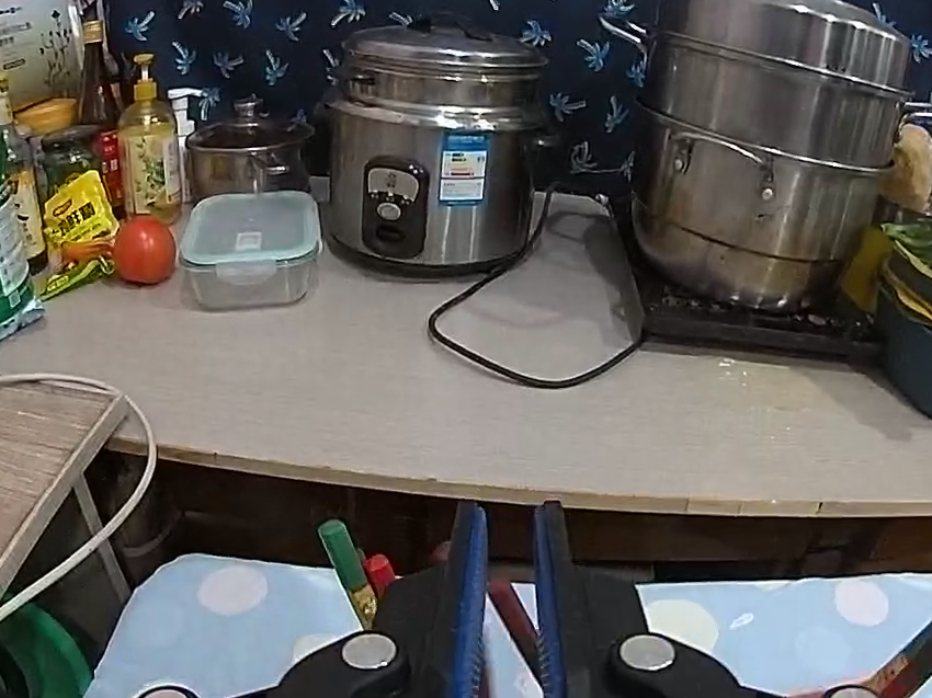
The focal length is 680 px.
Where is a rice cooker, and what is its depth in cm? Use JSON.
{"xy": [439, 116], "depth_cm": 65.3}
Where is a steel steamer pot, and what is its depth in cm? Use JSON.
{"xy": [773, 91], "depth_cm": 54.8}
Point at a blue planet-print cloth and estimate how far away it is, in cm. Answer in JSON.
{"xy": [213, 626], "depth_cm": 38.6}
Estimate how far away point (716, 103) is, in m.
0.581
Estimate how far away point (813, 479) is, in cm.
51.6
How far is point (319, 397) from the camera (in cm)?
54.9
